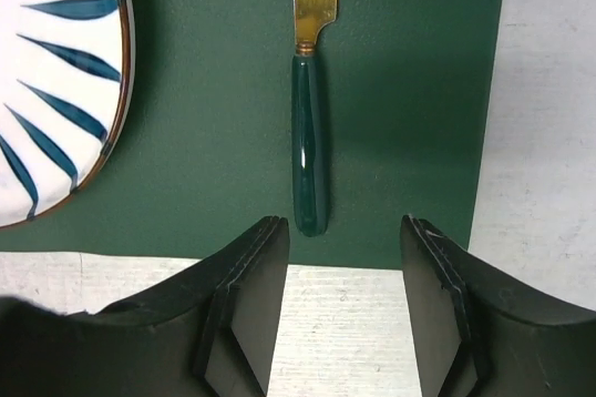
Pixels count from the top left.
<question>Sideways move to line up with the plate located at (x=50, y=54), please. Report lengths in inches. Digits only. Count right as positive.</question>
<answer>-4.6</answer>
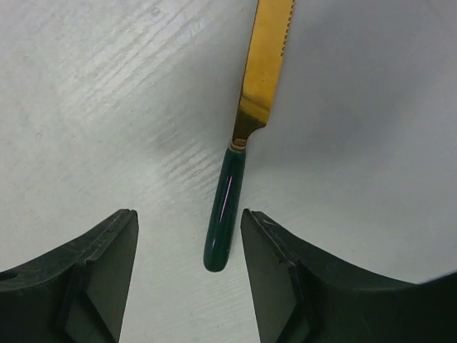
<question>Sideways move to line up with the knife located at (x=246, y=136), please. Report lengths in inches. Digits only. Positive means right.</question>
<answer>1.2</answer>
